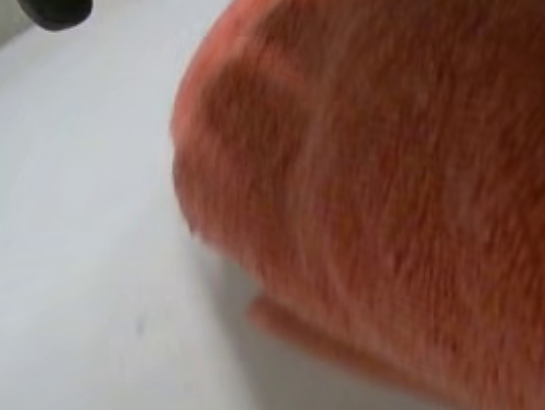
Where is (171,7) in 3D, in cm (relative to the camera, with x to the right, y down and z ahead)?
(-5.7, -11.4, 47.0)

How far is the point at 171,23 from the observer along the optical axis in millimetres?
442

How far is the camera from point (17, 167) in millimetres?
393

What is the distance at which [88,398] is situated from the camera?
22.6 centimetres

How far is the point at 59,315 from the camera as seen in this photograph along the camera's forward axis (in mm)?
263

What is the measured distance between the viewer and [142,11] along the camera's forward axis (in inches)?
19.85

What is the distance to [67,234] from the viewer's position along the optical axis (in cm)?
30.3

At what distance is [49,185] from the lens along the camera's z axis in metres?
0.351

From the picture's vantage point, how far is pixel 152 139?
13.03 inches

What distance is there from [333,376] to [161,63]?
0.241 meters

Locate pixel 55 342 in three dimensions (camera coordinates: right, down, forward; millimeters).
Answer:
(-66, 42, 254)

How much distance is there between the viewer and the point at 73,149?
1.219 ft

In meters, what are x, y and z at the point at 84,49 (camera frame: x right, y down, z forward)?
(-0.114, -0.095, 0.505)
